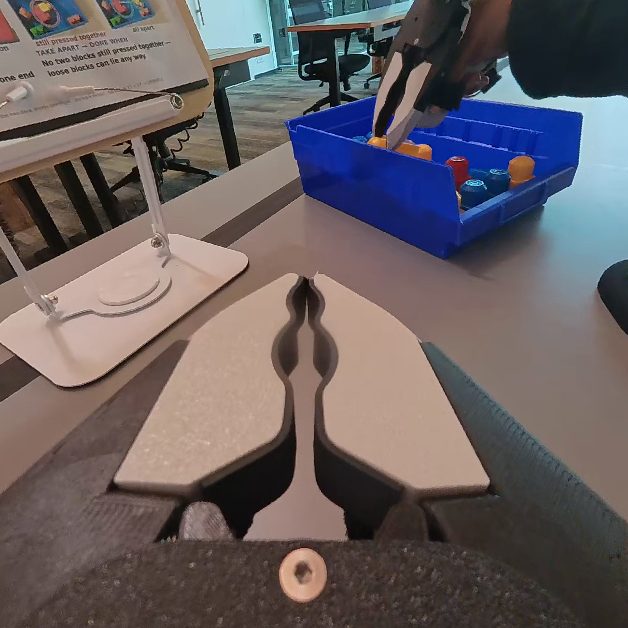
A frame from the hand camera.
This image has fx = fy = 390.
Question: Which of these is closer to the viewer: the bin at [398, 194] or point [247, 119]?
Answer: The bin at [398, 194].

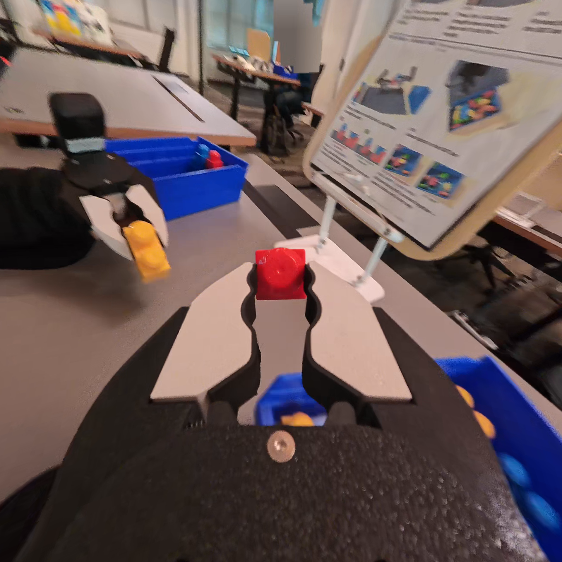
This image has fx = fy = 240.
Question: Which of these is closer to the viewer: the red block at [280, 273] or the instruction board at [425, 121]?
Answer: The red block.

